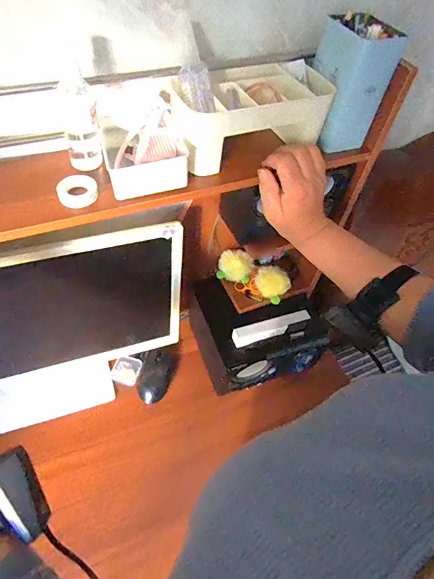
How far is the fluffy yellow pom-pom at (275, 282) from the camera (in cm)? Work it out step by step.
Edge pixels: (257, 269), (286, 293)
Actual size ≈ 7.5 cm
Size in pixels = √((286 − 257)² + (293 − 269)²) = 38 px
Focal length ≈ 380 px
Distance from the camera = focal length × actual size / size in pixels = 380 × 7.5 / 38 = 75.0 cm
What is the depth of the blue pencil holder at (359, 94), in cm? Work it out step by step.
Edge pixels: (372, 15), (324, 152)
Actual size ≈ 19.3 cm
Size in pixels = √((372 − 324)² + (152 − 15)²) = 145 px
Distance from the camera = focal length × actual size / size in pixels = 380 × 19.3 / 145 = 50.6 cm
